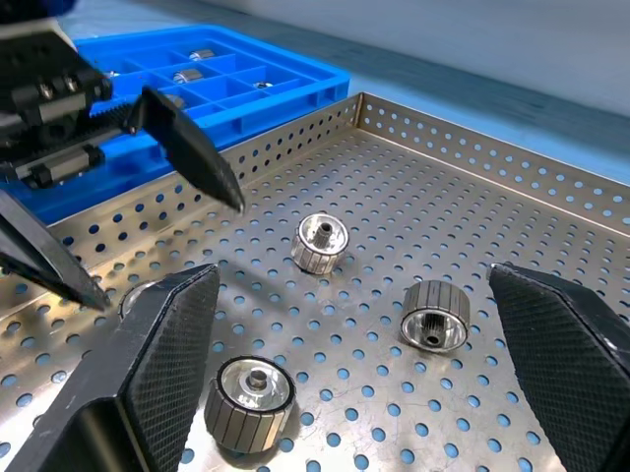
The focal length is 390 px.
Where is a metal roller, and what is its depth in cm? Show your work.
Pixel: (252, 392)
Endpoints: (233, 449), (263, 359)
Apparent span = sqrt((263 - 233)^2 + (449 - 359)^2) = 95 px
True span: about 3.9 cm
Distance = focal length * true span / apparent span = 390 * 3.9 / 95 = 16.0 cm
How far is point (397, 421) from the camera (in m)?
0.185
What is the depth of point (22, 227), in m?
0.129
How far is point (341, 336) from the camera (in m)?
0.220
